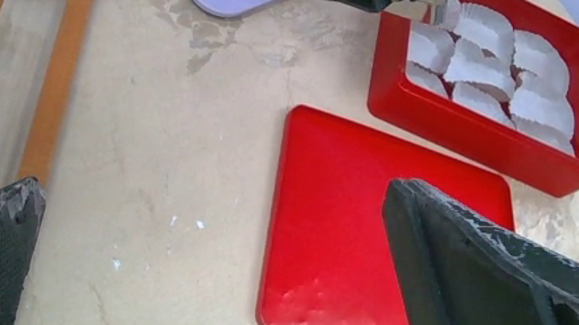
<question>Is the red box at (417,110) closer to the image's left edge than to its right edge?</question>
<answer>no</answer>
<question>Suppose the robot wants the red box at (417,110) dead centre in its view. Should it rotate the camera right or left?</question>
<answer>right</answer>
